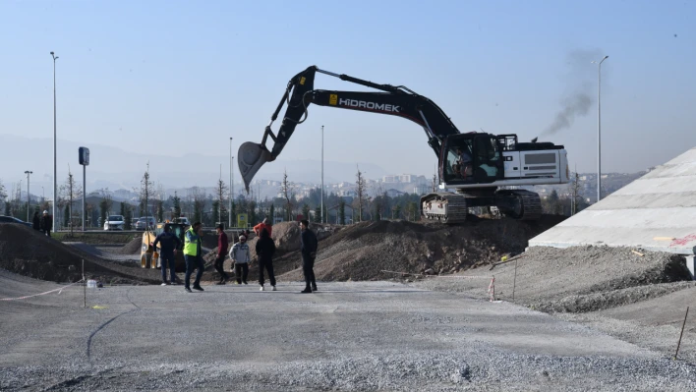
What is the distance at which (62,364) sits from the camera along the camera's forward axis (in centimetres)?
934

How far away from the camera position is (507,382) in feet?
28.5

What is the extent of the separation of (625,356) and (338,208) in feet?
198

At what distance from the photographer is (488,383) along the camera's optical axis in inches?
341

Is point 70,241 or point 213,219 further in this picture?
point 213,219

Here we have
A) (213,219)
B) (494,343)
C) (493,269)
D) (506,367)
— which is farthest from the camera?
(213,219)

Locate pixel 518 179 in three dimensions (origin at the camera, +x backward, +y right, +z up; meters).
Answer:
(-28.17, 6.27, 0.61)

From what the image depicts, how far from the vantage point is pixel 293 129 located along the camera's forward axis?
2678 cm

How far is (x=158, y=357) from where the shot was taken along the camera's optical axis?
10.0 metres

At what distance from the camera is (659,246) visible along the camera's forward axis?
1770cm

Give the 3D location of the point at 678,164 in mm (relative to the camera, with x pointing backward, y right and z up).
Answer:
(-24875, 10744, 1022)

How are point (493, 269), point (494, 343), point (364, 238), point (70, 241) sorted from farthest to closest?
point (70, 241), point (364, 238), point (493, 269), point (494, 343)

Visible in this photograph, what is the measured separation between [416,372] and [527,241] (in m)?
18.6

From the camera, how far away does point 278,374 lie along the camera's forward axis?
29.3ft

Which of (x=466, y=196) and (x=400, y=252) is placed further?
(x=466, y=196)

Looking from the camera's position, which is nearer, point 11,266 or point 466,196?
point 11,266

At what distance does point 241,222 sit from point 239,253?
2364 cm

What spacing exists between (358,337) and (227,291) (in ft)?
27.3

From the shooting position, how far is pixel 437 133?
29.0 metres

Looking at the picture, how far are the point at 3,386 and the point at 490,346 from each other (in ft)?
20.6

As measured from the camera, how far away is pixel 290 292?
746 inches

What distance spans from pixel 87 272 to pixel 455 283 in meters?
13.8

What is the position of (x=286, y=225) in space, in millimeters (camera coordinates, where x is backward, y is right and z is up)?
(-34219, -2745, -1318)
